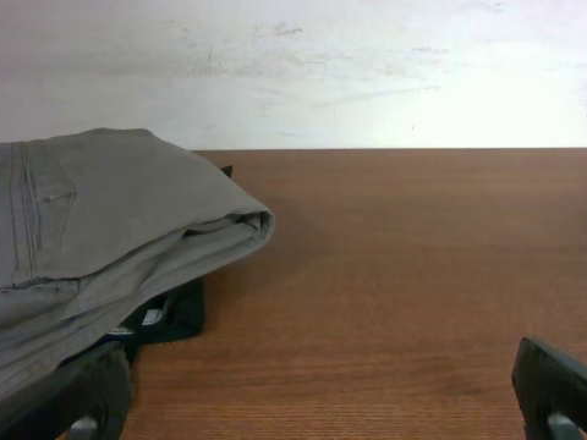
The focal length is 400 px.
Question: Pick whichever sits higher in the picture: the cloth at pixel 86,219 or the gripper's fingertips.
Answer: the cloth at pixel 86,219

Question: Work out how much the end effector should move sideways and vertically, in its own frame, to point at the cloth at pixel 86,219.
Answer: left 18.4 cm, down 6.1 cm

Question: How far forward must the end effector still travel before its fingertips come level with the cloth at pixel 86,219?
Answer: around 20.2 cm

